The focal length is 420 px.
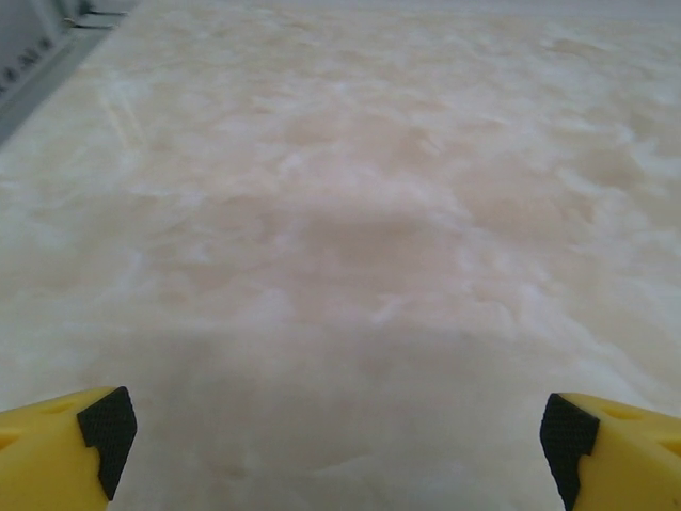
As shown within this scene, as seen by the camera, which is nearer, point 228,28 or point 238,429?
point 238,429

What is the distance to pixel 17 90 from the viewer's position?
1.029 ft

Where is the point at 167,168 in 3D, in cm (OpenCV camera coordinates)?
(-9.7, -4.9, 23.3)

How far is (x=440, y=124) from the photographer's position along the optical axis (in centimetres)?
26.2

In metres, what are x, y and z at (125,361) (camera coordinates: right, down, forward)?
(-0.084, 0.041, 0.161)

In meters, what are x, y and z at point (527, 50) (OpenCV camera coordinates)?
(0.144, -0.157, 0.323)

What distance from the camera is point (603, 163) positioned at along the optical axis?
9.45 inches

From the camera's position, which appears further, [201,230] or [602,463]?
[201,230]

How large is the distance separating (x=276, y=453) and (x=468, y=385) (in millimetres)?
74

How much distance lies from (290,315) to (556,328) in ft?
0.361

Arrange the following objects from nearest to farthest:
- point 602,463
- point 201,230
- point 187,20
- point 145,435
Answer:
point 602,463, point 145,435, point 201,230, point 187,20

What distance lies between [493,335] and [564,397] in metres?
0.086

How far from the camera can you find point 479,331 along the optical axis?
0.172 meters

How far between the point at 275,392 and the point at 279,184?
11.4 cm

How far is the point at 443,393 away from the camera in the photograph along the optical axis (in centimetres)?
15.6

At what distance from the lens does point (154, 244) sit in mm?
197

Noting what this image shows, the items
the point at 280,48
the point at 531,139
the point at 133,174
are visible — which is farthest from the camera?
the point at 280,48

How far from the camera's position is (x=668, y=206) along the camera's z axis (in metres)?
0.219

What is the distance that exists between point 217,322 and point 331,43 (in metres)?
0.251

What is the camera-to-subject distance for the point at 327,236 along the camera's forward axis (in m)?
0.203

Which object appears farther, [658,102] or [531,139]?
[658,102]

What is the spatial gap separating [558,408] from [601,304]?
0.378ft

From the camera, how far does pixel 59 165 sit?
0.763ft
